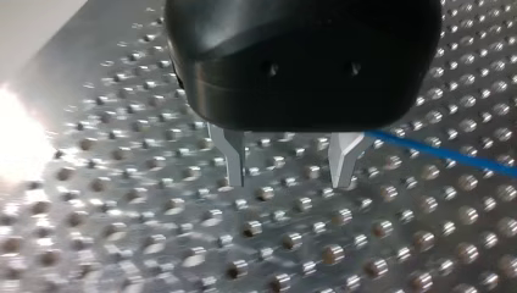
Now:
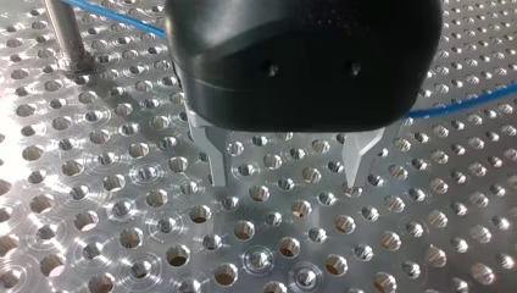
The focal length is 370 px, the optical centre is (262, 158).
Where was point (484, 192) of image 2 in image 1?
out of view
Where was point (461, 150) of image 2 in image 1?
out of view
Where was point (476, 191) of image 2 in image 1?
out of view
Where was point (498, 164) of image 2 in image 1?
out of view
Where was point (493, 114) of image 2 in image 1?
out of view
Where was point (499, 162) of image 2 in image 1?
out of view
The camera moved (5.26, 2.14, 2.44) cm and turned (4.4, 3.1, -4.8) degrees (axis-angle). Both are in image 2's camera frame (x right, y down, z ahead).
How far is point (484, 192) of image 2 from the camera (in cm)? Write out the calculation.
Match in image 1: out of view, so can't triangulate
Estimated depth ≈ 18.5 cm
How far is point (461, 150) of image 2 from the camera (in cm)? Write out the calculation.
Match in image 1: out of view, so can't triangulate
Estimated depth ≈ 20.3 cm
